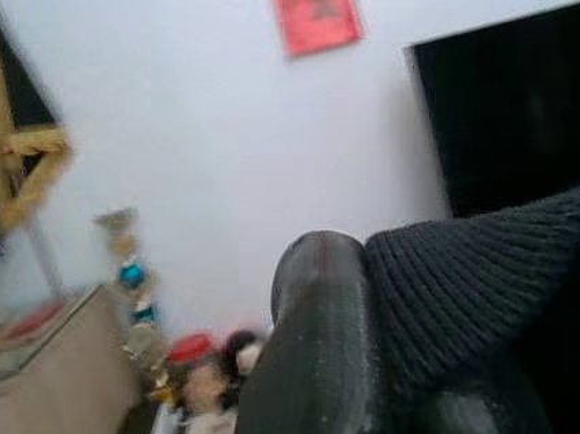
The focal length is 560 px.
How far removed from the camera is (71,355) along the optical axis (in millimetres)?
954

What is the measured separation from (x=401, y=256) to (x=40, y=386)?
0.900 metres

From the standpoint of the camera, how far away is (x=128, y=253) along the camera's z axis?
1263 millimetres

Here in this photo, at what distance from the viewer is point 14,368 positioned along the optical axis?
0.819 meters

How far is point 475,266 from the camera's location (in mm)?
66

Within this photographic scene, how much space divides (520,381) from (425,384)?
1.0 cm

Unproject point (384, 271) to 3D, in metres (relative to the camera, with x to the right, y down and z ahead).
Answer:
(0.013, 0.007, 0.073)

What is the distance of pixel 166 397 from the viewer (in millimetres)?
1037

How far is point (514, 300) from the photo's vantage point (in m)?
0.060

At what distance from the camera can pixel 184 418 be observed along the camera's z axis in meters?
0.853

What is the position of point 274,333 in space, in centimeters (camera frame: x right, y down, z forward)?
(-0.2, 1.4, 6.8)

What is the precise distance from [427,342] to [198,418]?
876 mm

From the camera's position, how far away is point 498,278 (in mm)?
63

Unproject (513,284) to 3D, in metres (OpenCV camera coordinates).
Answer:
(0.026, 0.008, 0.062)

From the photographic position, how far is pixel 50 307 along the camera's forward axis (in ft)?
3.533
